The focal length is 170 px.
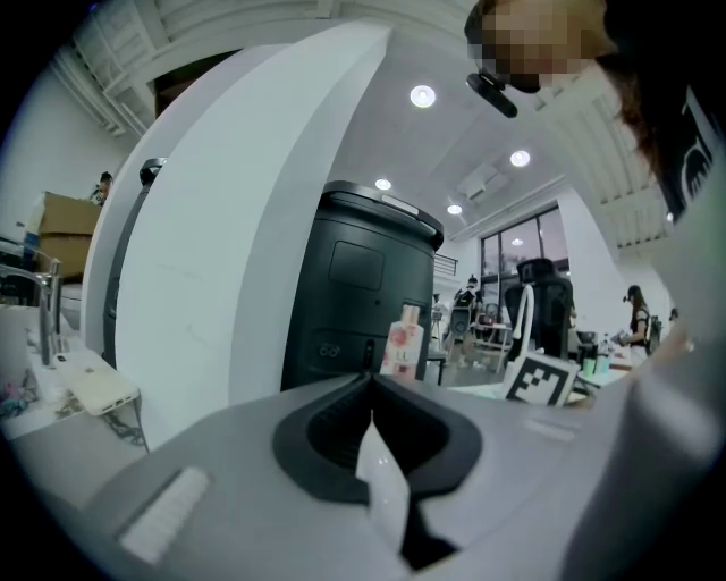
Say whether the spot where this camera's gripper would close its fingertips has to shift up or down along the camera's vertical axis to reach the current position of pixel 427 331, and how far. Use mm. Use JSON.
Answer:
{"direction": "down", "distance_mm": 98}

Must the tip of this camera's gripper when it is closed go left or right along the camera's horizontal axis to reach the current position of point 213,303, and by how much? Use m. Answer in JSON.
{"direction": "left", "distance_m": 0.163}

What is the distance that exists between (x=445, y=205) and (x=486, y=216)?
1743 mm

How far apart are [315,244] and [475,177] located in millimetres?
6767

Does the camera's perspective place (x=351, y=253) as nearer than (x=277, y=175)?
No

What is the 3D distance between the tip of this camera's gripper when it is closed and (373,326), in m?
0.392

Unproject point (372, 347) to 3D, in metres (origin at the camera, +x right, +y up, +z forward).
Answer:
(0.021, -0.172, 0.493)

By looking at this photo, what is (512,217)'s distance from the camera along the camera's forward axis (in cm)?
498.8

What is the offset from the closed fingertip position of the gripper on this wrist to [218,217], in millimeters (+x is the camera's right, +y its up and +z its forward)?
(-161, 129, 27)

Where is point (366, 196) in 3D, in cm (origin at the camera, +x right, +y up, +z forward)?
(0.4, 30.3, 51.4)

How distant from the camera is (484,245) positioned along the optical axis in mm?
6677

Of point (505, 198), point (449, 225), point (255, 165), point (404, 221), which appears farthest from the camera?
point (449, 225)

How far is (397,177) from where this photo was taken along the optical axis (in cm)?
539.1

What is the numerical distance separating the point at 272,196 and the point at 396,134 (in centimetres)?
578.4

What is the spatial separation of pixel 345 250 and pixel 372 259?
86 millimetres

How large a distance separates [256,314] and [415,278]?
48.6 centimetres

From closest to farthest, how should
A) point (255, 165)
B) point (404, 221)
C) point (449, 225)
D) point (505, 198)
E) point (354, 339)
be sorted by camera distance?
point (255, 165)
point (354, 339)
point (404, 221)
point (505, 198)
point (449, 225)

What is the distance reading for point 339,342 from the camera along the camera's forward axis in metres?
0.463

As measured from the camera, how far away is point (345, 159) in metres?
4.917

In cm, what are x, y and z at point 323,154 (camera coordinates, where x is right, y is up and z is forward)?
(-8.5, 27.5, 29.0)

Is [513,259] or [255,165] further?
[513,259]

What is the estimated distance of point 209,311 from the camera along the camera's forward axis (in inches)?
5.50

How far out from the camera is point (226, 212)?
0.139 metres

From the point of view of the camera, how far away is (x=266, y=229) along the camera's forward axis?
0.564ft

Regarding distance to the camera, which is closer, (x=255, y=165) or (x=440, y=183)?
(x=255, y=165)

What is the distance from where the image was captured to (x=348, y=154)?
15.540 ft

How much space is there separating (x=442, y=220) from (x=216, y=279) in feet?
27.532
